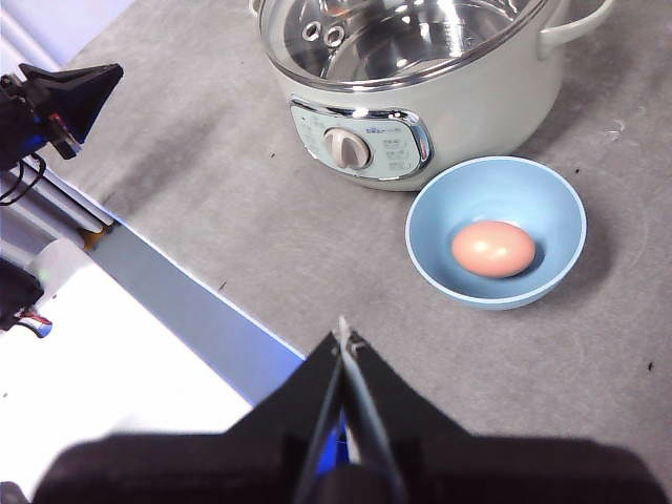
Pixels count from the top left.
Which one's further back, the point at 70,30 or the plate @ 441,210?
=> The point at 70,30, I'd say.
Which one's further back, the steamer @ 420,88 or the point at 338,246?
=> The point at 338,246, I'd say.
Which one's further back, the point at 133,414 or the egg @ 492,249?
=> The point at 133,414, I'd say.
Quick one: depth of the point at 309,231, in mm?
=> Close to 451 millimeters.
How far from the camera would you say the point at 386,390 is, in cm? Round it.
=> I'd estimate 10 centimeters.
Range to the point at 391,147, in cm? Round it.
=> I'd estimate 35 centimeters.
